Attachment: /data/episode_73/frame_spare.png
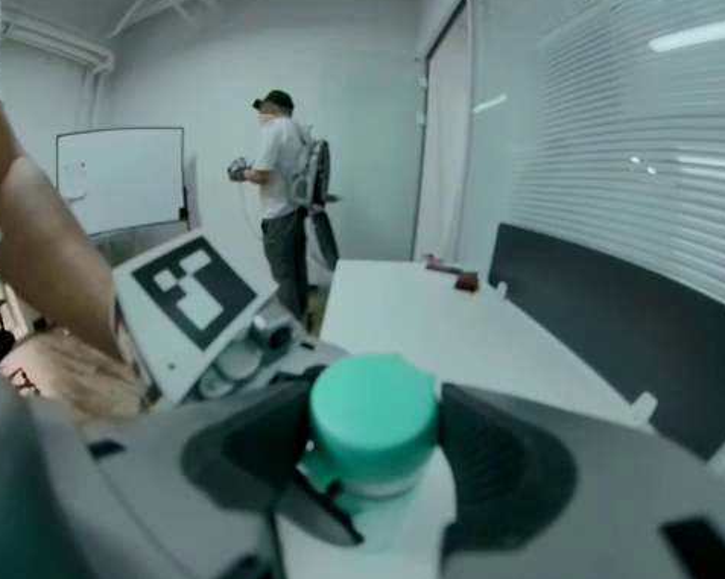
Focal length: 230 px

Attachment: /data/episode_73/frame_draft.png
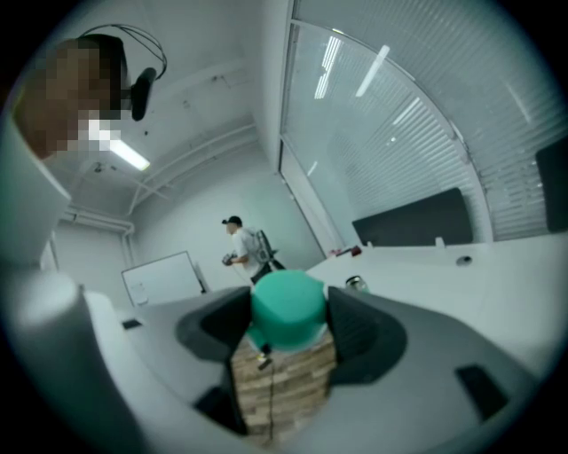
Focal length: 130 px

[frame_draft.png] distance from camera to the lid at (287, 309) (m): 0.06
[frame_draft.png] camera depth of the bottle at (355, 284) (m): 0.32
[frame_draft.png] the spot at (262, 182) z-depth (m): 2.50
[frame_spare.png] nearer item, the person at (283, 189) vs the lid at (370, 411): lid
